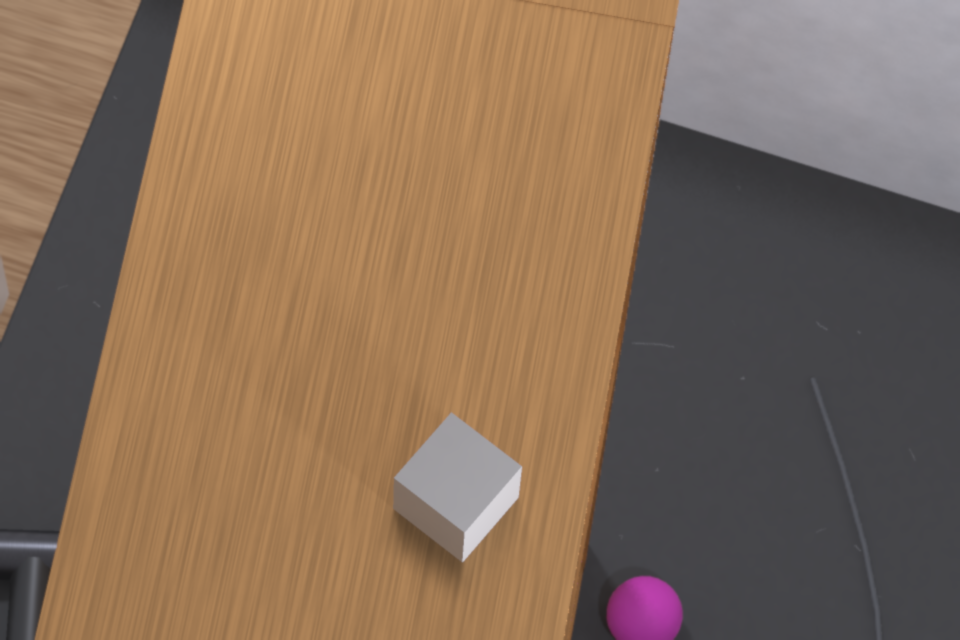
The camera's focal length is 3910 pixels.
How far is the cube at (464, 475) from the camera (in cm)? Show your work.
Physical size ≈ 4.2 cm
Edges: (422, 530), (490, 442)
Apparent size = √((490 - 422)² + (530 - 442)²) = 111 px
Depth = focal length · physical size / apparent size = 3910 · 4.2 / 111 = 147.9 cm
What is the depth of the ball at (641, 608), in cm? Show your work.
Physical size ≈ 3.9 cm
Edges: (607, 608), (681, 608)
Apparent size = 681 - 607 = 74 px
Depth = focal length · physical size / apparent size = 3910 · 3.9 / 74 = 206.1 cm
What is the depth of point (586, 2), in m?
1.491
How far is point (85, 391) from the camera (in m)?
2.115
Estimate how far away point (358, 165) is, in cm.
146.2
